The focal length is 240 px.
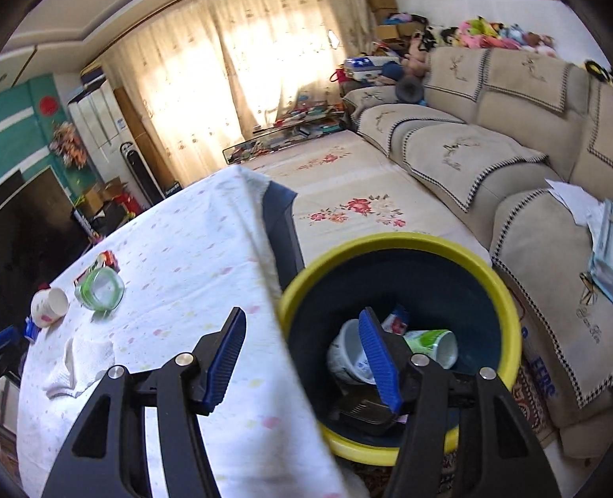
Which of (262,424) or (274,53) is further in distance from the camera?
(274,53)

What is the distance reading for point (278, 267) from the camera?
0.507m

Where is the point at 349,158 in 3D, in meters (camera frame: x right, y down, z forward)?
(0.303, -0.637, 1.617)

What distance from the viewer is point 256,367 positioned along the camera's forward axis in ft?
0.478

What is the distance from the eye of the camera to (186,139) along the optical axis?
2.333m

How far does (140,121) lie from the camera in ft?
6.642

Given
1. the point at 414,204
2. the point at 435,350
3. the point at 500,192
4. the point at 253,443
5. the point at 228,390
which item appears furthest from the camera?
the point at 414,204

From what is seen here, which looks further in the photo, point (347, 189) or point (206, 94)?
point (206, 94)

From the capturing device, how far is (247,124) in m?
2.414

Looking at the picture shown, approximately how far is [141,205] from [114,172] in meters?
0.495

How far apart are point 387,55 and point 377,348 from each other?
2.643 metres

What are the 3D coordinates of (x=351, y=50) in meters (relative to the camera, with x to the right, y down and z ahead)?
(0.508, -2.166, 1.957)

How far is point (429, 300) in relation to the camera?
26.5cm

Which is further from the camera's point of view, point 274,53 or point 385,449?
point 274,53

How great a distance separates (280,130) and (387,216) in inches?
67.85

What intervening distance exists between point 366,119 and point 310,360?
5.755 feet

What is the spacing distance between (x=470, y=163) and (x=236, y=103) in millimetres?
2421

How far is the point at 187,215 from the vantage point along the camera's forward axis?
336 mm

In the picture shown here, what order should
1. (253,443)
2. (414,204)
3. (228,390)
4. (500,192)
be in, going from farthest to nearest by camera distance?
(414,204) > (500,192) > (228,390) > (253,443)

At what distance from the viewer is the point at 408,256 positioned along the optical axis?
0.260m

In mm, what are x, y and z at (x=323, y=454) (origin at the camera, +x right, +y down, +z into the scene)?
(10, 112, 96)

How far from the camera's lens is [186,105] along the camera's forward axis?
209.9cm

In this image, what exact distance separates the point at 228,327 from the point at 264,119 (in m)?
2.785
